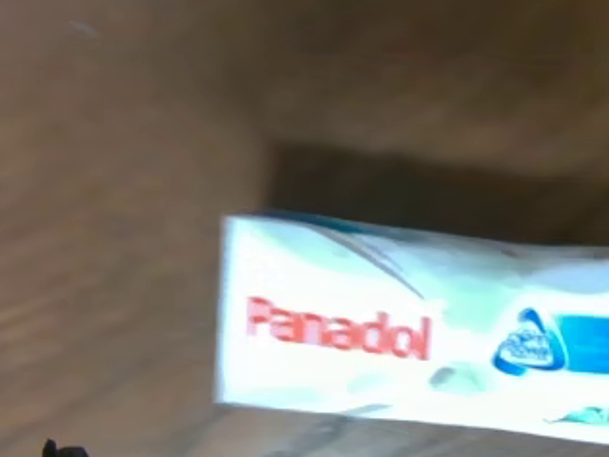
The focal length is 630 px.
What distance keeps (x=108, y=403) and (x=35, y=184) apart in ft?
0.23

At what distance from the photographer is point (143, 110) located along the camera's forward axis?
0.641ft

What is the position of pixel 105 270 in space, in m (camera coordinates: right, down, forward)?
(-0.059, 0.013, 0.201)

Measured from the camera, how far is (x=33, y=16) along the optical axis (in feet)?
0.66

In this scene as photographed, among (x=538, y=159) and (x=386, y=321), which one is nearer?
(x=386, y=321)

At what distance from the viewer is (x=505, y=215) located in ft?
0.58

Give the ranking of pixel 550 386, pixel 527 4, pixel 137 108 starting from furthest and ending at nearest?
pixel 137 108
pixel 527 4
pixel 550 386

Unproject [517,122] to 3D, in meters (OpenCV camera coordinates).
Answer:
(0.061, -0.030, 0.174)

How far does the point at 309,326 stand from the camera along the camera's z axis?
15.8 cm

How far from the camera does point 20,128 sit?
20.3cm

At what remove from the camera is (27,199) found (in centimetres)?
20.4

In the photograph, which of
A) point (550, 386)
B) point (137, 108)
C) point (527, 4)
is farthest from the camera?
point (137, 108)

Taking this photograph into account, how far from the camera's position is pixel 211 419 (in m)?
0.20

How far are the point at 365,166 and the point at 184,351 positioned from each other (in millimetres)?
79

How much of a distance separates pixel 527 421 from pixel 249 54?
127 millimetres

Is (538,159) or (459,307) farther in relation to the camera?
(538,159)

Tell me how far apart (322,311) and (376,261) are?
1.9 cm

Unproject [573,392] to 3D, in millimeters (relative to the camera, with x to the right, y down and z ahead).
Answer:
(66, 40, 144)

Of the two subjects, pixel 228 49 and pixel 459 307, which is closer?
pixel 459 307

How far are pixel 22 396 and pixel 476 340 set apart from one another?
146 millimetres

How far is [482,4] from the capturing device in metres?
0.17

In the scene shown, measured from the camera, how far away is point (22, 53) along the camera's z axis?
20.1cm
